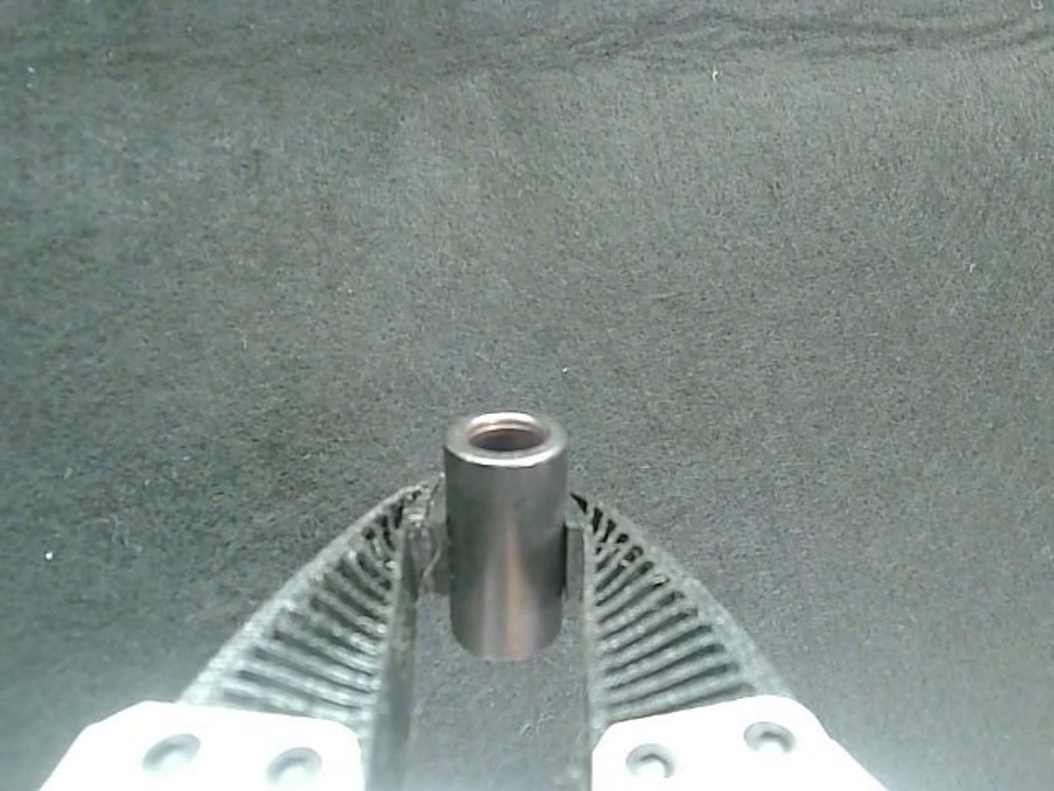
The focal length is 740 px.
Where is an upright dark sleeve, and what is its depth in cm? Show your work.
Location: (503, 552)
Endpoints: (496, 660), (508, 413)
Apparent size = sqrt((508 - 496)^2 + (660 - 413)^2) = 247 px
Physical size ≈ 4.1 cm
Depth = focal length * physical size / apparent size = 740 * 4.1 / 247 = 12.3 cm
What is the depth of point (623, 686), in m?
0.09
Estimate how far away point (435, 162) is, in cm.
21.0
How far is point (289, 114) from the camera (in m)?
0.20
